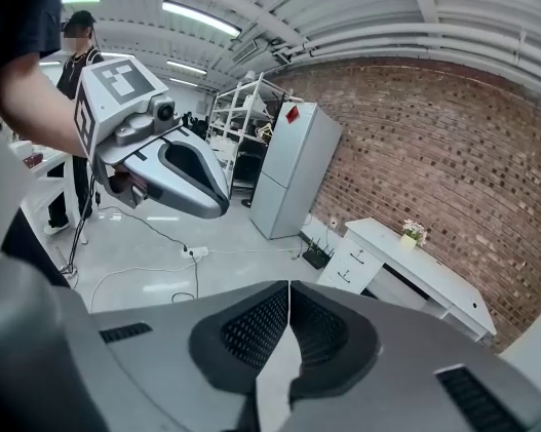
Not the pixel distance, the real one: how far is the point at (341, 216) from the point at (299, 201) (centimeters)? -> Straight line: 53.1 cm.
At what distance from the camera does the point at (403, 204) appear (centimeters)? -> It's roughly 113.6 cm from the lens.
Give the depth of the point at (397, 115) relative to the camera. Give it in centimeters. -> Looks like 106.7 cm.
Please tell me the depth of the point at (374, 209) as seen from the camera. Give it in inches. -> Close to 54.4 in.
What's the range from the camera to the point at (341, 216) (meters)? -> Around 1.705 m.
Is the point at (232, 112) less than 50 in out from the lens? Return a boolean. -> False
